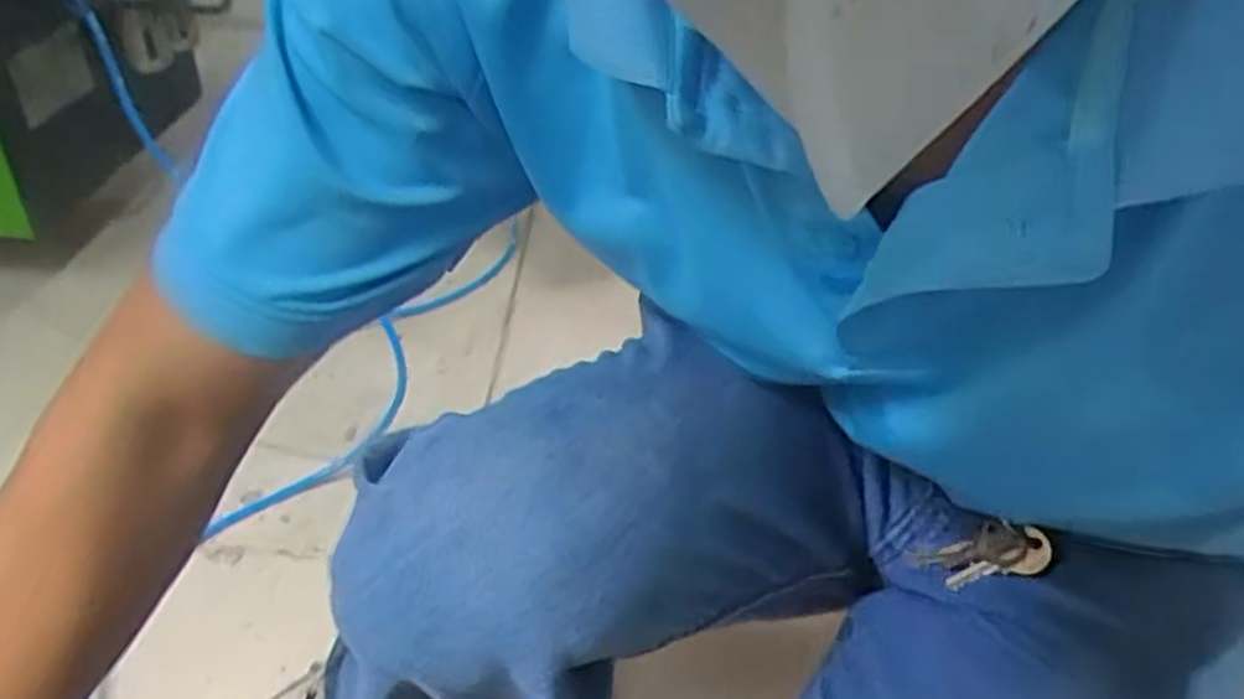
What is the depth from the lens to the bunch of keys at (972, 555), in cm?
44.8
